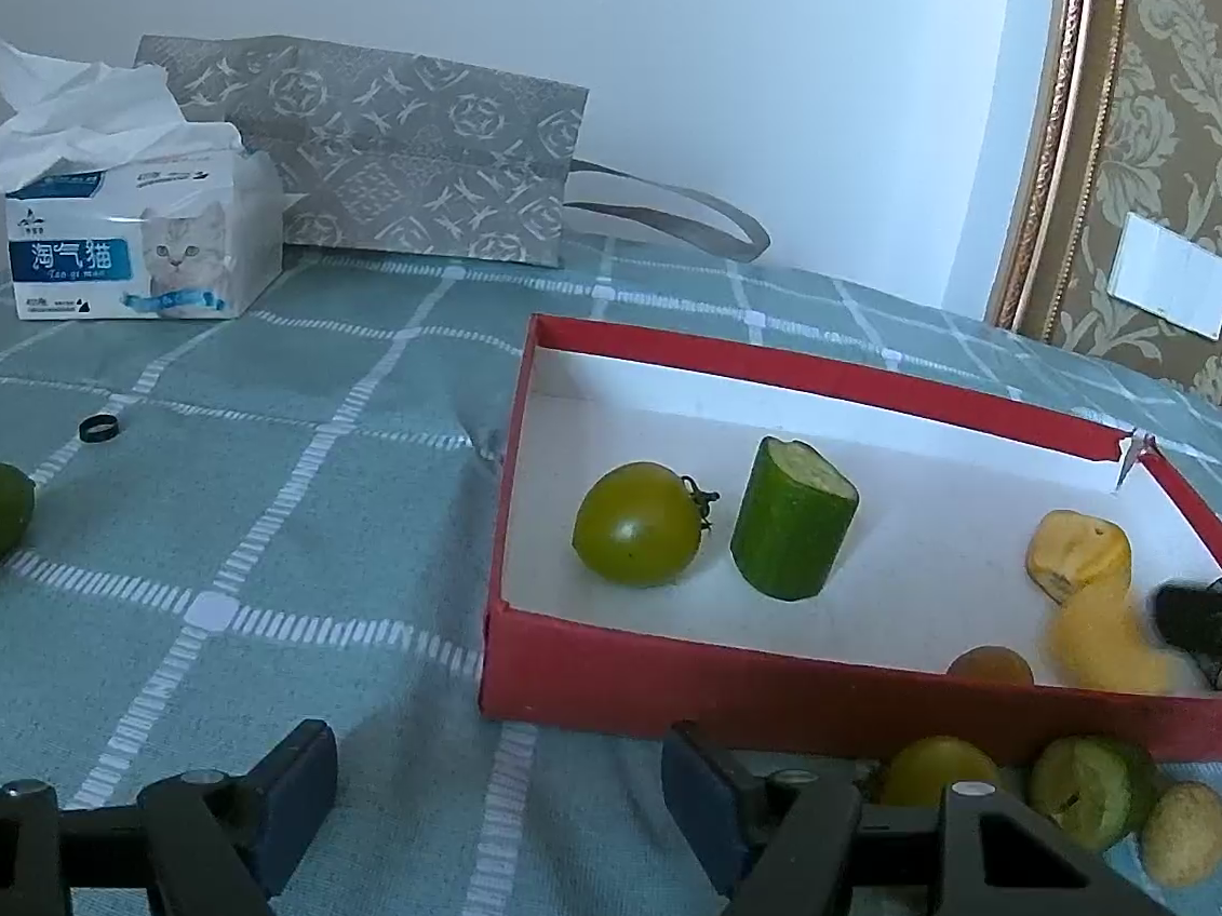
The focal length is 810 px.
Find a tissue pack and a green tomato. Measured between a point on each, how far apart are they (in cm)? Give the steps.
Tissue pack: pixel (175, 236), depth ≈ 34.3 cm
Green tomato: pixel (644, 519), depth ≈ 21.5 cm
Difference across the image ≈ 23.9 cm
Depth difference = 34.3 - 21.5 = 12.8 cm
Total distance = √(difference across the image² + depth difference²) = √(23.9² + 12.8²) = 27.1 cm
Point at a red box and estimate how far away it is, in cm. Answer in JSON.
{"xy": [553, 670], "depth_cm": 17.5}
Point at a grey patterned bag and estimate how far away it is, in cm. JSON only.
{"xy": [403, 152], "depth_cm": 44.6}
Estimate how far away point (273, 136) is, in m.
0.429
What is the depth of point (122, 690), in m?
0.181
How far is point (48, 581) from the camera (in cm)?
20.9
